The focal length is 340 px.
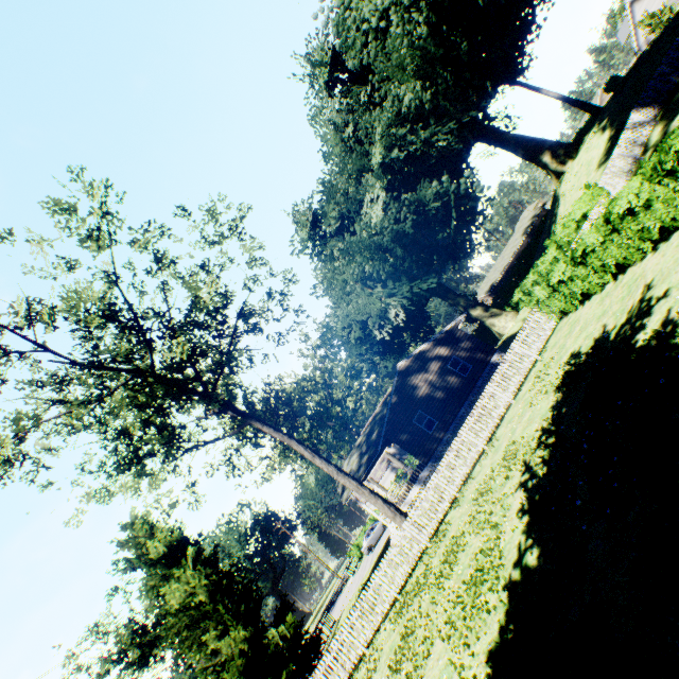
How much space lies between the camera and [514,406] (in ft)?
50.7

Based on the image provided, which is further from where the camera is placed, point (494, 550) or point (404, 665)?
point (404, 665)

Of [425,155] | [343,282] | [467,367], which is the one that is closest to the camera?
[425,155]

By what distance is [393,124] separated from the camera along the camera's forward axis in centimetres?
3412

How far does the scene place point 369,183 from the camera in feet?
97.6

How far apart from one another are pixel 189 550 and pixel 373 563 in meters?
15.8

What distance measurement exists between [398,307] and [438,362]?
7.89 m

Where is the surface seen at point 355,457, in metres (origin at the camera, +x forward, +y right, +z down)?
(28.27, 1.37, 9.85)

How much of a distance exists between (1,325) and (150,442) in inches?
425

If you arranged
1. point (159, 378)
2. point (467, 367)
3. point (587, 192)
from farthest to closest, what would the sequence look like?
point (467, 367), point (587, 192), point (159, 378)

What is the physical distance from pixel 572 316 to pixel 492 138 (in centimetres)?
2951

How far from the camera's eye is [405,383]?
2639 centimetres

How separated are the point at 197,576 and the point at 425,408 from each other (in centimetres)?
1873

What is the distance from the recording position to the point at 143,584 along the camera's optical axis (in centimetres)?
2170

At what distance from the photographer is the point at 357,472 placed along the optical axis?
25.9 meters

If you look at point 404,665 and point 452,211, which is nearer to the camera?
point 404,665

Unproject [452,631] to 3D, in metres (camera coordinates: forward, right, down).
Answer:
(7.94, 2.64, 6.84)

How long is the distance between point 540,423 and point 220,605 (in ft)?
74.9

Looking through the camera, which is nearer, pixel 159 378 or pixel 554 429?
pixel 554 429

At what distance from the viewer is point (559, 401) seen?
34.1ft

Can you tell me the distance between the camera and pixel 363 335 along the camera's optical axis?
34.3 m

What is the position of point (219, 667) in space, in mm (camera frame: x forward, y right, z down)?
(19719, -6994, 19072)

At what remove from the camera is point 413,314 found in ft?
119
